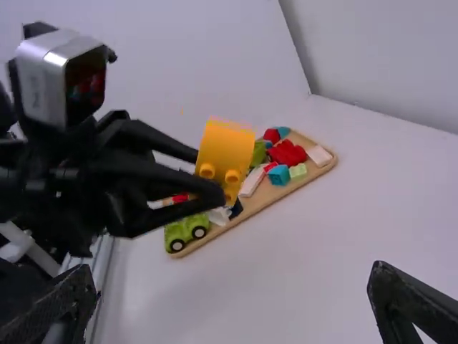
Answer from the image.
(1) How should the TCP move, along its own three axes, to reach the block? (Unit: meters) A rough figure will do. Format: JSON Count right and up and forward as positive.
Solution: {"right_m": 0.00, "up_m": 0.01, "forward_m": 0.09}
